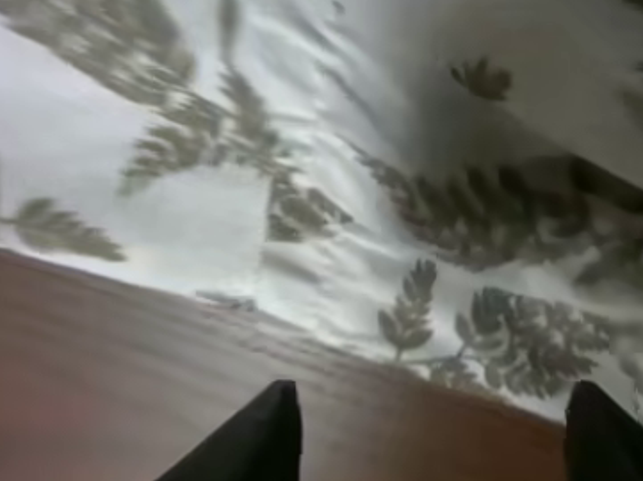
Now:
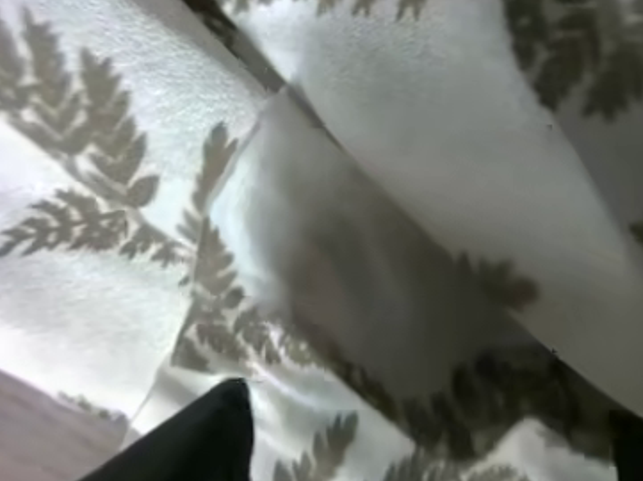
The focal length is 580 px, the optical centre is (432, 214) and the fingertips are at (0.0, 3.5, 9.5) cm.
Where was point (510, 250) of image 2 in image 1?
[478, 45]
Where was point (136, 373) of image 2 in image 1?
[244, 260]
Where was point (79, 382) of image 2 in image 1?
[207, 278]
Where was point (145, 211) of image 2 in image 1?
[218, 129]
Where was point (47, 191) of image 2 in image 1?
[140, 131]
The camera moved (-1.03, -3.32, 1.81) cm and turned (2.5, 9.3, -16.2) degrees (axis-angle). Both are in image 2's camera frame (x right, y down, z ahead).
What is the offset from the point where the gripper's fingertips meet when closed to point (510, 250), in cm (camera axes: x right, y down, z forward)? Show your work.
Match in image 1: (478, 45)
Lens distortion: small
Without the rotation = (478, 45) rotated by (-2.5, -9.3, 16.2) degrees = (426, 79)
Disparity in y = 79 − 250 = -171 px
Pixels from centre = 79 − 214 = -135 px
Depth = (focal length × move down − pixels from centre × move ahead) ÷ disparity = (580 × (-3.32) − (-135) × 1.81) ÷ (-171) = (-1925.6 − (-244.35)) ÷ (-171) = -1681.25 ÷ (-171) = 9.8 cm
Right of the camera = (x − centre x) × depth ÷ focal length = (510 − 432) × 9.8 ÷ 580 = 1.3 cm
Down from the camera = (y − centre y) × depth ÷ focal length = (250 − 214) × 9.8 ÷ 580 = 0.6 cm
From the fingertips = (right, down, depth) − fingertips = (1.3, 0.6, 9.8) − (0.0, 3.5, 9.5) = (1.3, -2.9, 0.3) cm
Between the fingers? no
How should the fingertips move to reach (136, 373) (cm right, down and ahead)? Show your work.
Match in image 1: (244, 260)
Lens distortion: small
Without the rotation = (244, 260) rotated by (-2.5, -9.3, 16.2) degrees = (124, 217)
Disparity in y = 217 − 373 = -156 px
Pixels from centre = 217 − 214 = 3 px
Depth = (focal length × move down − pixels from centre × move ahead) ÷ disparity = (580 × (-3.32) − 3 × 1.81) ÷ (-156) = (-1925.6 − 5.43) ÷ (-156) = -1931.03 ÷ (-156) = 12.4 cm
Right of the camera = (x − centre x) × depth ÷ focal length = (136 − 432) × 12.4 ÷ 580 = -6.3 cm
Down from the camera = (y − centre y) × depth ÷ focal length = (373 − 214) × 12.4 ÷ 580 = 3.4 cm
From the fingertips = (right, down, depth) − fingertips = (-6.3, 3.4, 12.4) − (0.0, 3.5, 9.5) = (-6.3, -0.1, 2.9) cm
Between the fingers? no
